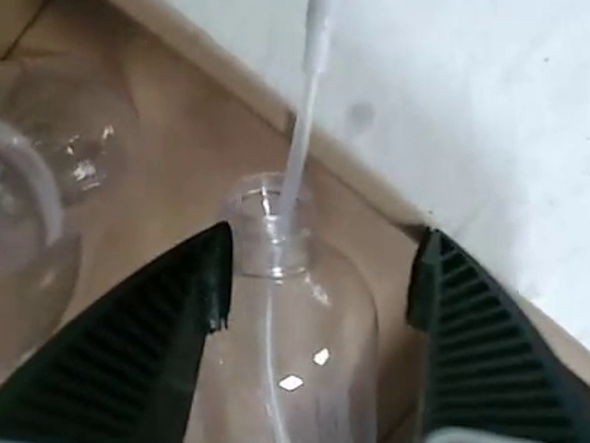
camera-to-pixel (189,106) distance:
18.0 cm.
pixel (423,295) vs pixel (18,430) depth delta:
4.4 cm.
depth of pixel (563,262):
20.3 cm.
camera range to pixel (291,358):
17.8 cm.
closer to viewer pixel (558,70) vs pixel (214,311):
Pixel (214,311).
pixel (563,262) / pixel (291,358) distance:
8.9 cm.
